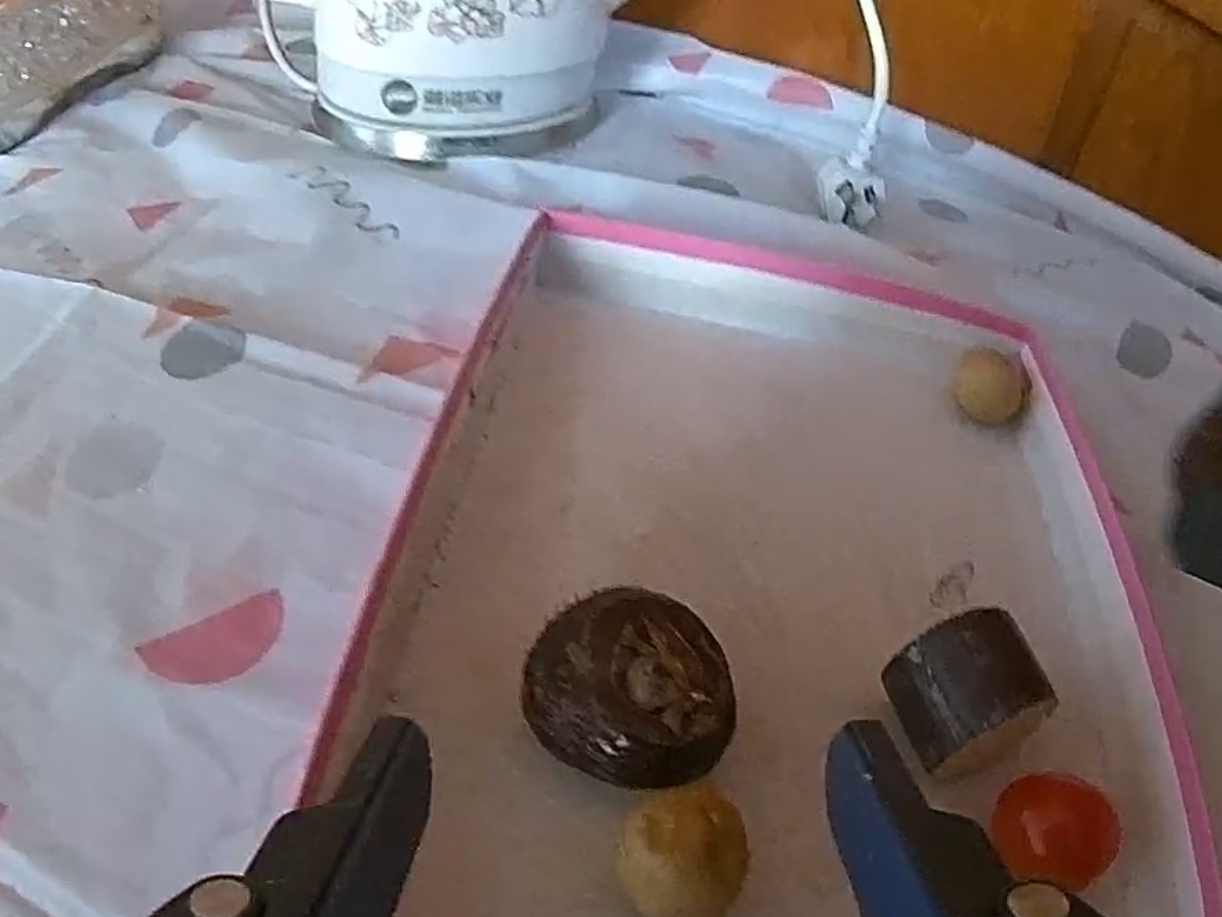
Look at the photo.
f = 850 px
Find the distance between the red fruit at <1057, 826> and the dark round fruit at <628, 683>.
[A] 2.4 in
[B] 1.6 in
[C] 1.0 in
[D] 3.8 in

[D] 3.8 in

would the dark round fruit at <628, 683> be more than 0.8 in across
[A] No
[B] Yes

[B] Yes

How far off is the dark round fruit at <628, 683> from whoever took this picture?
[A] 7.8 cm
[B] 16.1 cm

[B] 16.1 cm

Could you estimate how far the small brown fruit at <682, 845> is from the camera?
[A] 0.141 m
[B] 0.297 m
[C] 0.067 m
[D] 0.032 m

[A] 0.141 m

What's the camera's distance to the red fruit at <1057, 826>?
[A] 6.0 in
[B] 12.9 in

[A] 6.0 in

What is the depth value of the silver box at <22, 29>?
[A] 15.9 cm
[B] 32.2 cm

[B] 32.2 cm

